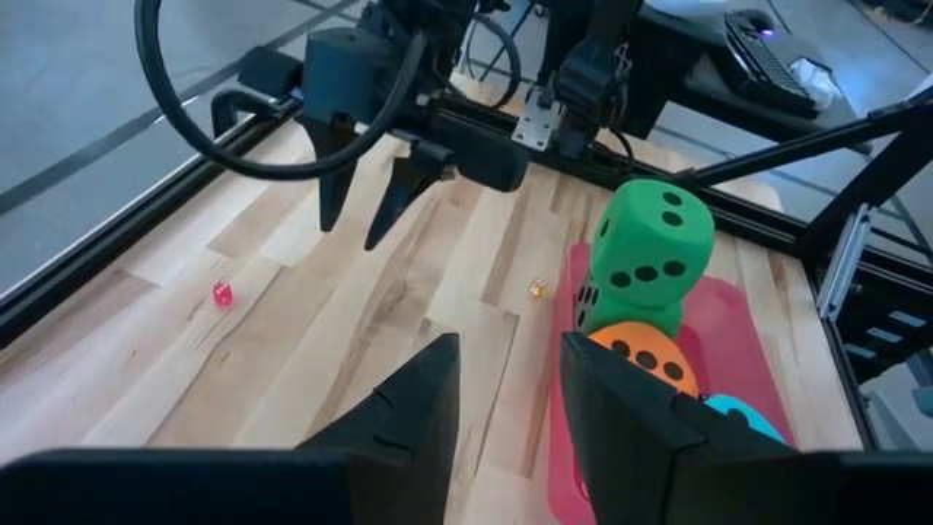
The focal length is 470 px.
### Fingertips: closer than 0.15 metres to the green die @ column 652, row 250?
No

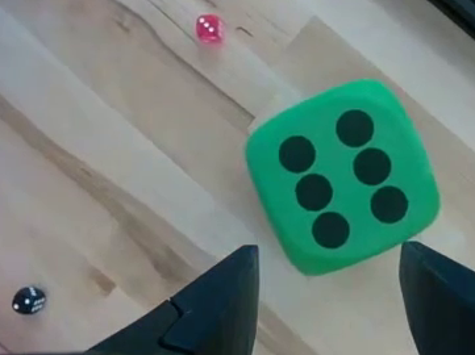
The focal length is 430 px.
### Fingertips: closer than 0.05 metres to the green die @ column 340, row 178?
No

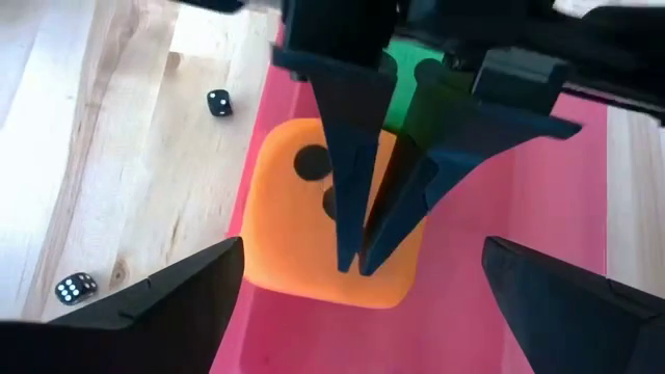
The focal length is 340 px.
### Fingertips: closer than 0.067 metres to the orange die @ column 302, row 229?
Yes

